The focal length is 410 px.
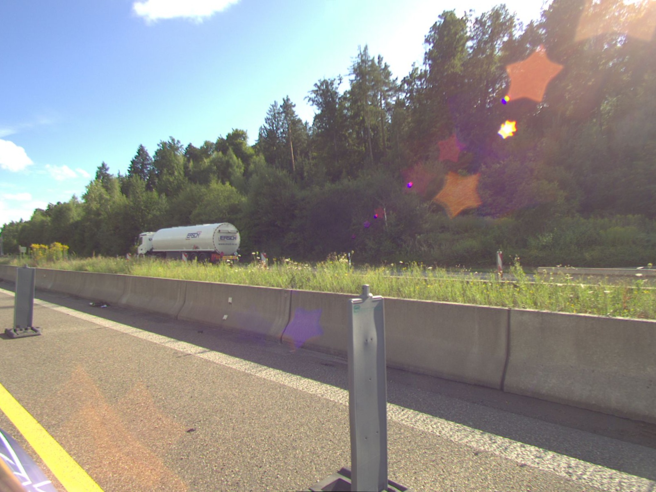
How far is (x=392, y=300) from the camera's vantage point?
5.29 m

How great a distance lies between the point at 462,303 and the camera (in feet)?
17.0

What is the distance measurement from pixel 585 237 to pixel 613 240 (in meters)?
1.69

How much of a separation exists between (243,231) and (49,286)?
44.5 ft

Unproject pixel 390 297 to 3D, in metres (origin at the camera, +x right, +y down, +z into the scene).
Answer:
(0.87, 0.68, 5.63)

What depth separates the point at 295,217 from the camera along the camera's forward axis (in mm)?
42243

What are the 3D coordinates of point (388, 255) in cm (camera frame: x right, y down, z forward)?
(470, 73, 3156)

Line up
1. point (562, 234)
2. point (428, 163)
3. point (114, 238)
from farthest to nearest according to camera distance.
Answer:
1. point (114, 238)
2. point (428, 163)
3. point (562, 234)

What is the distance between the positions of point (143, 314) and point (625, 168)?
3718 centimetres

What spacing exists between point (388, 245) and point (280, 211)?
1391 centimetres

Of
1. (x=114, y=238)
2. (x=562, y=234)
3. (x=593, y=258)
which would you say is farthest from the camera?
(x=114, y=238)

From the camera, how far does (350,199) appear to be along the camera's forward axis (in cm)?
3695

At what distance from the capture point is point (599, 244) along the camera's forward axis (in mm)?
23740

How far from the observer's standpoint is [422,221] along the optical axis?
3200 centimetres

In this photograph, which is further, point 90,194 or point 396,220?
point 90,194

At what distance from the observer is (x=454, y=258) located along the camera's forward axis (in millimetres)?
27460

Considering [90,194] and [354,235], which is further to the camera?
[90,194]

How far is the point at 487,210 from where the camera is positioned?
36.1 m

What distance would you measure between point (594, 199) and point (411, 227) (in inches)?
739

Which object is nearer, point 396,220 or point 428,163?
point 396,220

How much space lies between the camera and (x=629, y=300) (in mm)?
3968

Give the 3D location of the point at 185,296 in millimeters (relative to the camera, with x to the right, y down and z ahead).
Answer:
(-3145, 1076, 9054)

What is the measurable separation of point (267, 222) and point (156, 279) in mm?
30445
